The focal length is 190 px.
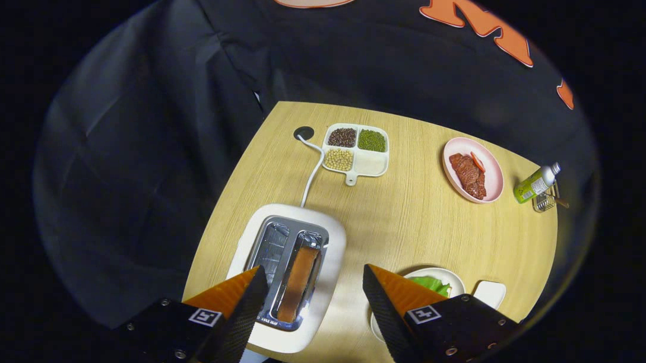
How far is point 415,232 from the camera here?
0.351 m

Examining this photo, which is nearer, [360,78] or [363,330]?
[363,330]

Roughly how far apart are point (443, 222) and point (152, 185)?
904 mm

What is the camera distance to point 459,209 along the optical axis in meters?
0.367

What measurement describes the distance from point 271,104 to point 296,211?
802mm

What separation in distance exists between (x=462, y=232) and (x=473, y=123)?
0.438 m

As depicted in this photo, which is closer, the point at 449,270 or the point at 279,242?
the point at 279,242

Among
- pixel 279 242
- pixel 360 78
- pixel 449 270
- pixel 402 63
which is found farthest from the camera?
pixel 360 78

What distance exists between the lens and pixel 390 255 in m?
0.332

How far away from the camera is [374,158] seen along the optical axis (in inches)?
17.12

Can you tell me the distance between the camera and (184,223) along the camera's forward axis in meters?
0.667

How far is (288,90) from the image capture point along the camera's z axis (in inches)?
30.30

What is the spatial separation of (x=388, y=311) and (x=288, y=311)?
126 mm

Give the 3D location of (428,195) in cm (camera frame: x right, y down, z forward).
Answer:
(23.9, 3.3, 39.3)

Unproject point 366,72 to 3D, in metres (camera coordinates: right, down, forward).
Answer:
(0.146, -0.413, 0.537)

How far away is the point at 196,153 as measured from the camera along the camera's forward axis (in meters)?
0.727

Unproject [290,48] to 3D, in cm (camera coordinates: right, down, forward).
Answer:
(-11.0, -56.0, 54.5)

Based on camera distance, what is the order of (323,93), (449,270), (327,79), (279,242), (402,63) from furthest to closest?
(323,93) > (327,79) > (402,63) > (449,270) > (279,242)

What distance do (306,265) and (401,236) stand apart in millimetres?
240

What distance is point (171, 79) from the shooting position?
45.0 centimetres

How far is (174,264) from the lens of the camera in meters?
0.578

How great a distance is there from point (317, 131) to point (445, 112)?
0.439 metres

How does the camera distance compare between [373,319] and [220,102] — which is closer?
[373,319]
